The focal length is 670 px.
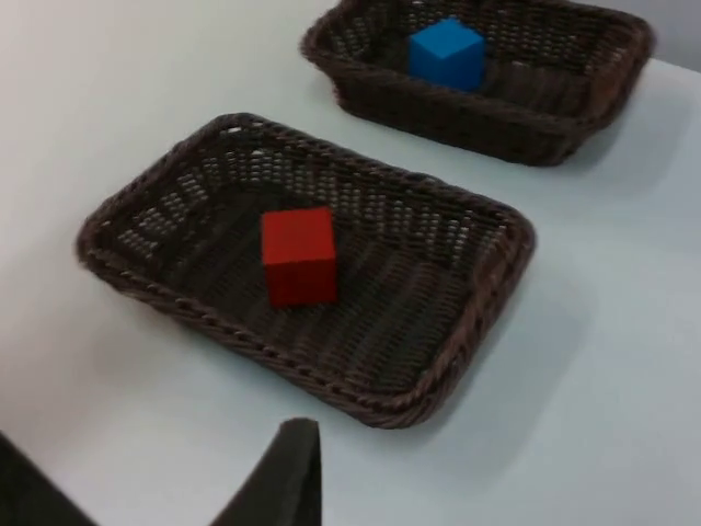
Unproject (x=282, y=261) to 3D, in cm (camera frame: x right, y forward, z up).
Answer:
(-4.6, 45.6, 1.4)

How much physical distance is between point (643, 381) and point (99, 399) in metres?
0.368

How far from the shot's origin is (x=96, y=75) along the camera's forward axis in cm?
73.9

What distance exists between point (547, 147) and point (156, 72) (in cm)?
43.1

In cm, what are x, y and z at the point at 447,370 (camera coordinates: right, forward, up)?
(5.8, 39.0, -5.2)

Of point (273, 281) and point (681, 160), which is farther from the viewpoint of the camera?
point (681, 160)

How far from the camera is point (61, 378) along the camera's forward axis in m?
0.474

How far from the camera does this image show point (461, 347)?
0.399 m

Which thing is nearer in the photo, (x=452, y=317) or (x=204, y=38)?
(x=452, y=317)

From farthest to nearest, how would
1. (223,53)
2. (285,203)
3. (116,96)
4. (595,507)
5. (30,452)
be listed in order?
(223,53) > (116,96) > (285,203) > (30,452) > (595,507)

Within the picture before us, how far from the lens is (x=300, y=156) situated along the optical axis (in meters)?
0.544

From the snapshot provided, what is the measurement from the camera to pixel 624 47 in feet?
2.036

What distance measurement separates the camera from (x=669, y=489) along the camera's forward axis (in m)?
0.400

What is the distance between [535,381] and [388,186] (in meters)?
0.179

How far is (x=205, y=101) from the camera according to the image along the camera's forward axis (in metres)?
0.695

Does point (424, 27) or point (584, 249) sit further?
point (424, 27)

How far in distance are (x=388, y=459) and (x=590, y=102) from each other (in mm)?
389

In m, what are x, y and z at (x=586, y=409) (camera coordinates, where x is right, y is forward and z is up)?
(0.155, 0.438, -0.083)

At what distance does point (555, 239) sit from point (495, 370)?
0.141 meters

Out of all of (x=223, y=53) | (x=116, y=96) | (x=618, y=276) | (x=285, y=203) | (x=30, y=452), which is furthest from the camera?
(x=223, y=53)

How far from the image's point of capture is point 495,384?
0.454 m

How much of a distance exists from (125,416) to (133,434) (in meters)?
0.016

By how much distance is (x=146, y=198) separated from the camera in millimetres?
517
